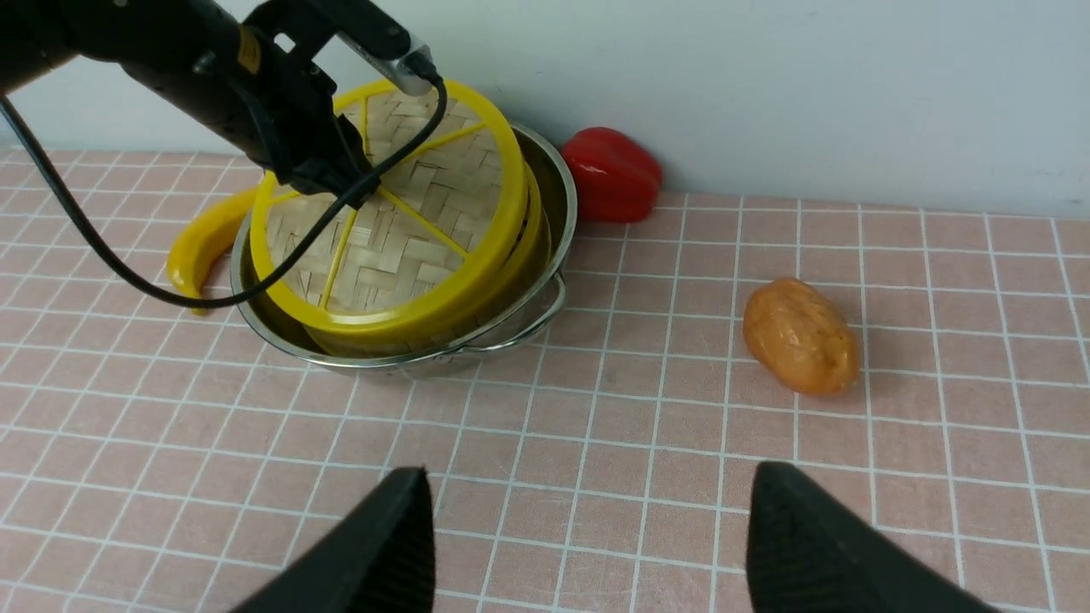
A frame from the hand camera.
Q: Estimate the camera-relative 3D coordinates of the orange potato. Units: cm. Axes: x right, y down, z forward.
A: (16.1, 1.1, 52.0)
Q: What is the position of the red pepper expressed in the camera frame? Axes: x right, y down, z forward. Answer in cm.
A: (4.4, -12.2, 64.3)
